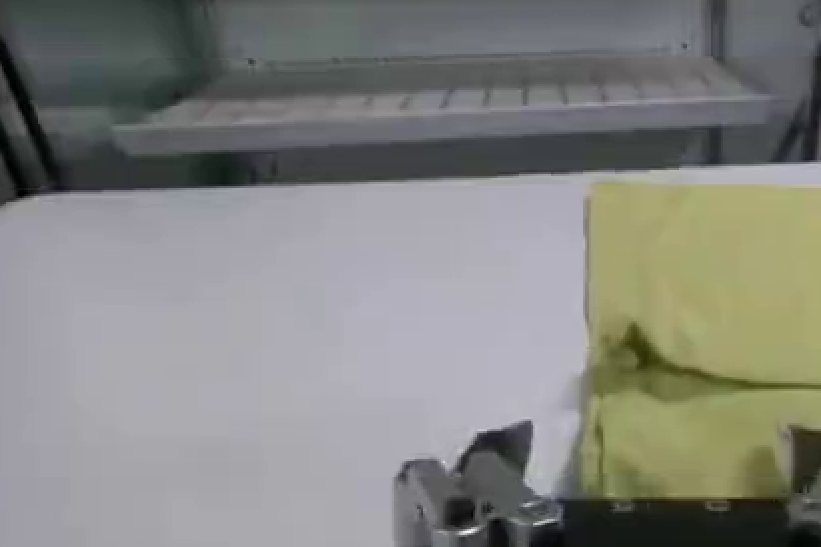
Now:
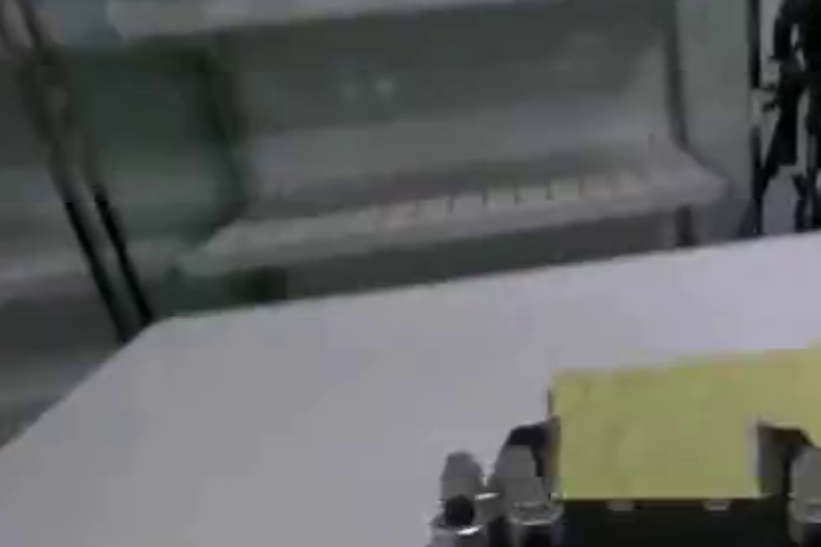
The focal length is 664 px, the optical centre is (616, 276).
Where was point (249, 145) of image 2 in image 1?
[213, 12]
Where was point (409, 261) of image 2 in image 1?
[396, 166]
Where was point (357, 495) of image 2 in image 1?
[231, 497]
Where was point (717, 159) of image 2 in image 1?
[760, 76]
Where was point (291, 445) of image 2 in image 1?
[152, 395]
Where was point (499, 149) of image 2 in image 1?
[508, 44]
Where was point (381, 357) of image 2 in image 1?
[319, 271]
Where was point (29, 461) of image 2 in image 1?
out of view
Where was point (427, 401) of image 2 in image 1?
[373, 343]
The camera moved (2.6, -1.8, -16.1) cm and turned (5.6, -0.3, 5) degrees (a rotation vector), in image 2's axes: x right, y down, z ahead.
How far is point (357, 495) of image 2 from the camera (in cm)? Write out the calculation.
Match in image 1: (231, 497)
Lens distortion: small
With the camera's turn undone = (231, 497) rotated by (-5.6, 0.3, -5) degrees = (244, 605)
Shift in x = 244 - 357 = -113 px
Pixels from centre = 244 - 616 = -372 px
Depth = (focal length * move right - pixels from centre * move ahead) / shift = (664 * 2.6 - (-372) * (-16.1)) / (-113) = (1726.4 - 5989.2) / (-113) = -4262.8 / (-113) = 37.7 cm
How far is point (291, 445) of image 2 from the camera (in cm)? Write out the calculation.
Match in image 1: (152, 395)
Lens distortion: small
With the camera's turn undone = (152, 395) rotated by (-5.6, 0.3, -5) degrees = (161, 504)
Shift in x = 161 - 291 = -130 px
Pixels from centre = 161 - 616 = -455 px
Depth = (focal length * move right - pixels from centre * move ahead) / shift = (664 * 2.6 - (-455) * (-16.1)) / (-130) = (1726.4 - 7325.5) / (-130) = -5599.1 / (-130) = 43.1 cm
